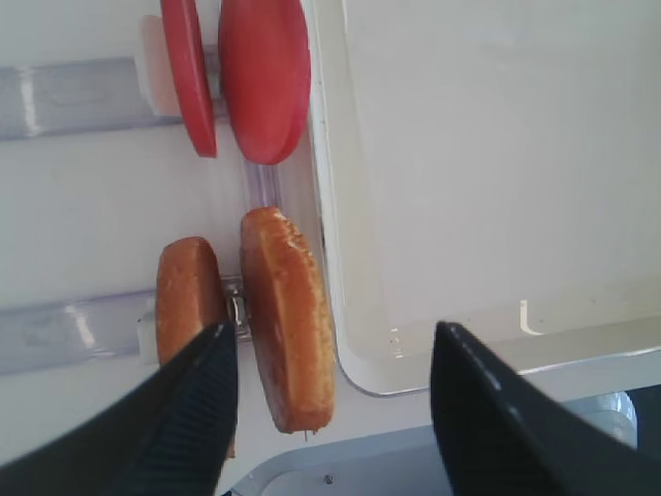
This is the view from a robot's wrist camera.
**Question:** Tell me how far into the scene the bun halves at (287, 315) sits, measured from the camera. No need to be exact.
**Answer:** 18cm

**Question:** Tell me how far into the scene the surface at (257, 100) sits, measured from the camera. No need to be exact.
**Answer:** 21cm

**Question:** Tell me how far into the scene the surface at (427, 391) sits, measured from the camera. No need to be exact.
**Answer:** 28cm

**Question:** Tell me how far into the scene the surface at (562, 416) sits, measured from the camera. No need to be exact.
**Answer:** 8cm

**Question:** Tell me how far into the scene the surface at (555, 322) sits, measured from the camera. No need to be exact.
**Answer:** 31cm

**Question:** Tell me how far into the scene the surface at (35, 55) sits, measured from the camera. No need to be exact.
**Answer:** 24cm

